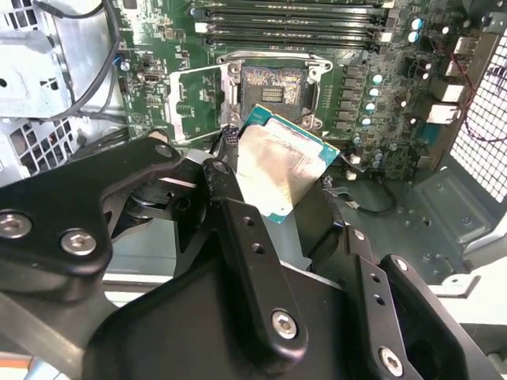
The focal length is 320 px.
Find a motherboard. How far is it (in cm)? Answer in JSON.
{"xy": [361, 73], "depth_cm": 28.0}
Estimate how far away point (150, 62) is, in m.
0.278
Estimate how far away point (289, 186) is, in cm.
14.8
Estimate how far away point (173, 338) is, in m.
0.057
